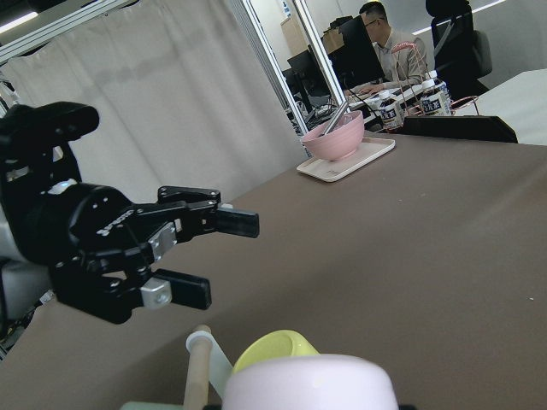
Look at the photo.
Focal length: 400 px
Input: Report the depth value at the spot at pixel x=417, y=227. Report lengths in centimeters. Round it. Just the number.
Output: 63
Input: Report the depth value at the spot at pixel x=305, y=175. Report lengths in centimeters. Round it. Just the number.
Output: 120
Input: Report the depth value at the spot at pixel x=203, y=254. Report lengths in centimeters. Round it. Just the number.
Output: 98
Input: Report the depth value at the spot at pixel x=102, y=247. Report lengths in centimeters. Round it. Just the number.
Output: 28
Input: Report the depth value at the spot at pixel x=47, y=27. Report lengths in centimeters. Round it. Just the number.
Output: 171
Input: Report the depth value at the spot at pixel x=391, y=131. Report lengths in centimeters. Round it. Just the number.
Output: 121
